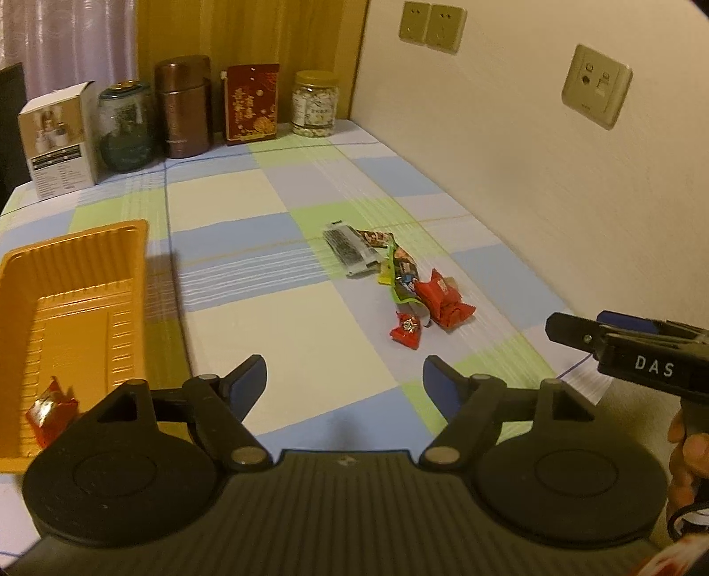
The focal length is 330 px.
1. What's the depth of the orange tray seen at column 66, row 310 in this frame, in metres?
0.285 metres.
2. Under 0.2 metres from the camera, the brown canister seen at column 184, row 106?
No.
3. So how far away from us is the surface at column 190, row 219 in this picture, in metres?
0.432 metres.
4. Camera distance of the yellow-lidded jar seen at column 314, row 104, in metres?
0.621 metres.
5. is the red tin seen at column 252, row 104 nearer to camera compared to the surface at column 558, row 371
No.
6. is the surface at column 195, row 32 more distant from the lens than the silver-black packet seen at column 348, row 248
Yes.
